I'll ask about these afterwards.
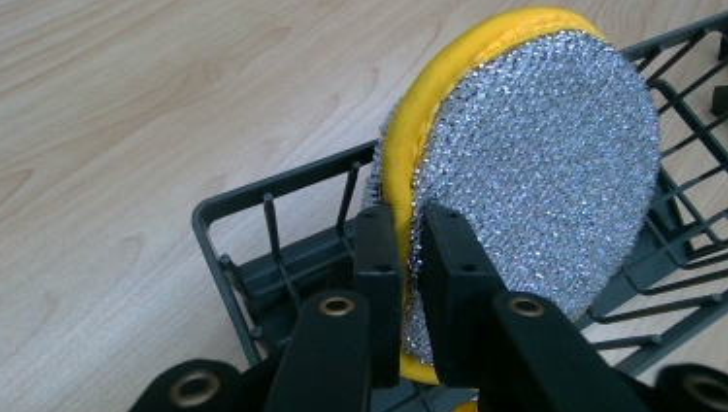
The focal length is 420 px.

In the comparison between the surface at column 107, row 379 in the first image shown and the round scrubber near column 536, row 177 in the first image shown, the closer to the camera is the round scrubber near column 536, row 177 in the first image shown.
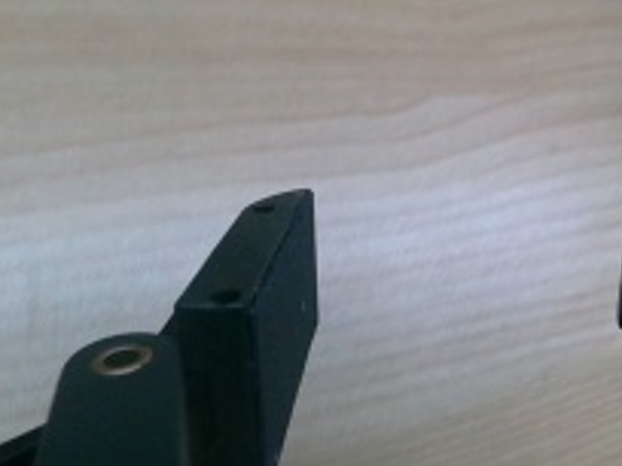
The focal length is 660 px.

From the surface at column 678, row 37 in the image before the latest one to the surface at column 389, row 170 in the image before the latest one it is 6 inches.
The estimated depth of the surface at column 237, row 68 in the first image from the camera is 10 inches.
